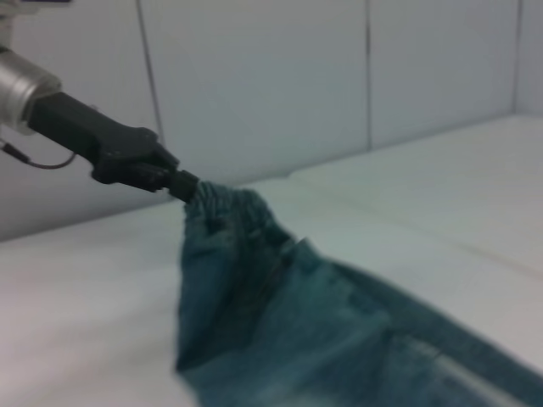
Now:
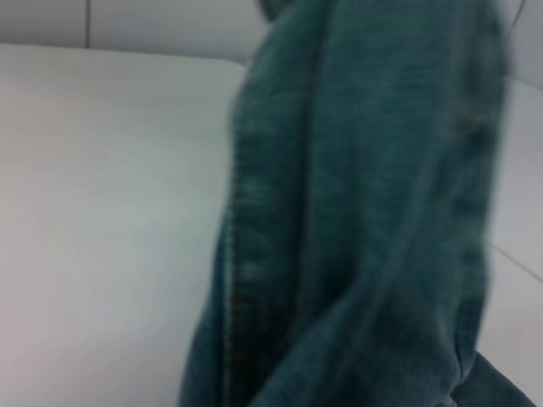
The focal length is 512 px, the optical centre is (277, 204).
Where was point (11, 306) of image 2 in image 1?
[161, 359]
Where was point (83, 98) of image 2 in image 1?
[175, 235]
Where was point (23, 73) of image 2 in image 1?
[133, 230]
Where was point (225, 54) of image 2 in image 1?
[269, 174]
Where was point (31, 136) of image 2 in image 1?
[149, 267]
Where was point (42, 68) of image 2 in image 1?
[145, 223]
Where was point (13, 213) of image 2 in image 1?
[150, 312]
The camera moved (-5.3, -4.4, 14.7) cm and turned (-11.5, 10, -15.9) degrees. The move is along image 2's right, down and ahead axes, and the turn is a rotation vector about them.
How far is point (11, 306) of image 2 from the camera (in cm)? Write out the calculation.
In image 1: (161, 359)
Lens distortion: small
With the camera's turn undone = (161, 359) rotated by (11.5, -10, 15.9) degrees = (43, 208)
Shift in y = 208 - 306 = -98 px
Pixels from centre = 208 - 204 = 4 px
Depth = (focal length × move down - pixels from centre × move ahead) / shift = (512 × (-4.4) - 4 × 14.7) / (-98) = (-2252.8 - 58.8) / (-98) = -2311.6 / (-98) = 23.6 cm
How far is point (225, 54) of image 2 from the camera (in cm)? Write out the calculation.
In image 1: (269, 174)
Lens distortion: small
With the camera's turn undone = (269, 174) rotated by (11.5, -10, 15.9) degrees = (201, 54)
Shift in x = 201 - 225 = -24 px
Pixels from centre = 201 - 277 = -76 px
Depth = (focal length × move right - pixels from centre × move ahead) / shift = (512 × (-5.3) - (-76) × 14.7) / (-24) = (-2713.6 - (-1117.2)) / (-24) = -1596.4 / (-24) = 66.5 cm
